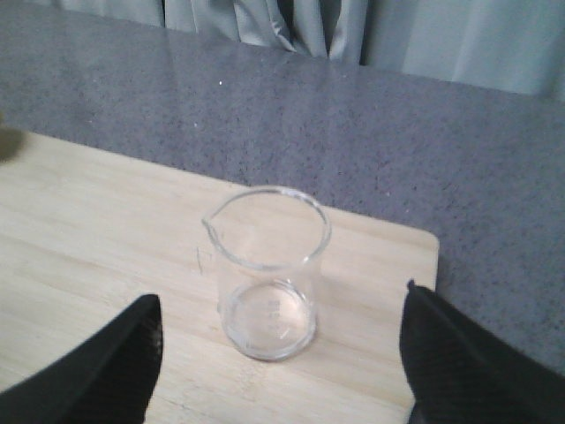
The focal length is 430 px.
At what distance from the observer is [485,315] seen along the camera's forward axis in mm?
240

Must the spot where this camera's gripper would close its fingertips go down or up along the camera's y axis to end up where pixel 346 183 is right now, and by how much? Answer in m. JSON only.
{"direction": "up", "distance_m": 0.047}

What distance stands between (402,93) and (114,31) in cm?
40.4

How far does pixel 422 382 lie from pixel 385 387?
0.085m

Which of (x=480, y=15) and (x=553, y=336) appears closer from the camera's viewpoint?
(x=553, y=336)

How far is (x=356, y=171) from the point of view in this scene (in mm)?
352

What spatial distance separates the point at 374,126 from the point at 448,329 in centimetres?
34.5

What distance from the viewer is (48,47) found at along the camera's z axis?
545mm

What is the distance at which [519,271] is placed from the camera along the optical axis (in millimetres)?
270

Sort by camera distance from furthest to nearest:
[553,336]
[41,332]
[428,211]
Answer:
[428,211]
[553,336]
[41,332]

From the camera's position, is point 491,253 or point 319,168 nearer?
point 491,253

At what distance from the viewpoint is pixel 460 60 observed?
508mm

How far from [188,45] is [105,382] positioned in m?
0.558

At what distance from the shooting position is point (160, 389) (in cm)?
17.8

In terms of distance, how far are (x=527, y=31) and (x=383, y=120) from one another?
7.69 inches

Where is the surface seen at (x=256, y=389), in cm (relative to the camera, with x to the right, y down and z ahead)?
(-1.2, 7.7, 17.9)

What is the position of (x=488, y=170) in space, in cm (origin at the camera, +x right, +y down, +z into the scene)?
(16.9, -2.6, 36.2)

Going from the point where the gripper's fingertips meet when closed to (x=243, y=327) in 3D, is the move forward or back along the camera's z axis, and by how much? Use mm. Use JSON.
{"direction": "forward", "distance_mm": 67}

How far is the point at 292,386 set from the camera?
0.181 m

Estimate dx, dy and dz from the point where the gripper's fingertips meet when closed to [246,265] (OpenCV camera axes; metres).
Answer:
(-0.015, -0.009, 0.037)

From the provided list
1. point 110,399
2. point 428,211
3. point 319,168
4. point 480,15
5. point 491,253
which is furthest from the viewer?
point 480,15

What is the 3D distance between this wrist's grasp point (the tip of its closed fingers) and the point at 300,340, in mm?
83

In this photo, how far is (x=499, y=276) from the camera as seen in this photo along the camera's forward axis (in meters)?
0.265

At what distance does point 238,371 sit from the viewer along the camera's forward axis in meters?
0.185

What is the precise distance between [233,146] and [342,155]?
0.312 feet

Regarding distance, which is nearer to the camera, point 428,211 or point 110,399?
point 110,399

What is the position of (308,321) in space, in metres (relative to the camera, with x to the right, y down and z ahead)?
(0.010, 0.054, 0.196)
